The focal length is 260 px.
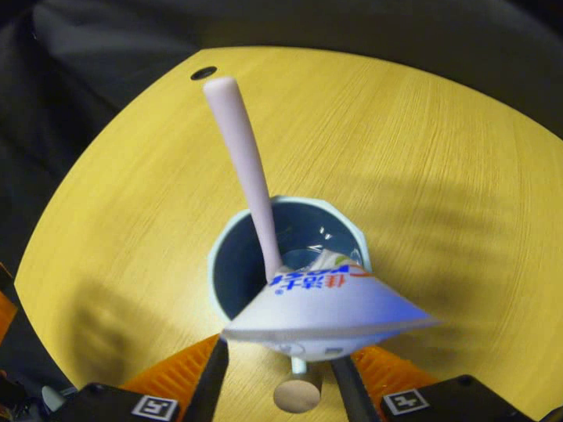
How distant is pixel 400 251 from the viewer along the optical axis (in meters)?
0.207

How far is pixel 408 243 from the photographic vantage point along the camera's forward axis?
209mm

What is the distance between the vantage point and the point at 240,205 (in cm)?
25.5

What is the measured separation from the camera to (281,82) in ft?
1.104

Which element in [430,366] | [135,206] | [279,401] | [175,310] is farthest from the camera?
[135,206]

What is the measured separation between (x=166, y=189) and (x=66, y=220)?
218mm

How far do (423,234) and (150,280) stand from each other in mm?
284

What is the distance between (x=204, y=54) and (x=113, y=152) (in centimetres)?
31.7

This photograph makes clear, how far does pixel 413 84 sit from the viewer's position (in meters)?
0.300

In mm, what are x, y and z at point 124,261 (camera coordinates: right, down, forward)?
(-186, 64, 251)

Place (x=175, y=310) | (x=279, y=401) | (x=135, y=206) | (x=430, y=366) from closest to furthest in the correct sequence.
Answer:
1. (x=279, y=401)
2. (x=430, y=366)
3. (x=175, y=310)
4. (x=135, y=206)

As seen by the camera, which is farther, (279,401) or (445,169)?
(445,169)

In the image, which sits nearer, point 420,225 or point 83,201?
point 420,225

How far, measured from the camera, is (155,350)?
7.91 inches

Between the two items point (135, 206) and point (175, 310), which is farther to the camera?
point (135, 206)

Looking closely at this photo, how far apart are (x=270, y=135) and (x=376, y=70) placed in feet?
0.748

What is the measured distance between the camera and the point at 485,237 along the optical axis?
0.631 feet

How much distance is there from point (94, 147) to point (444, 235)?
558mm

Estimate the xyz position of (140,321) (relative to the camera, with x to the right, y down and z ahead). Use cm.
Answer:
(-15.5, 13.3, 21.8)

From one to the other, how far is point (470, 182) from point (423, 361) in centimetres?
21.4

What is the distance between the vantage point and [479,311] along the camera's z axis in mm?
166

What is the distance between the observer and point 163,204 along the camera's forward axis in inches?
10.78

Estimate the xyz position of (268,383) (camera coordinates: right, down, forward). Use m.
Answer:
(-0.010, 0.170, 0.172)
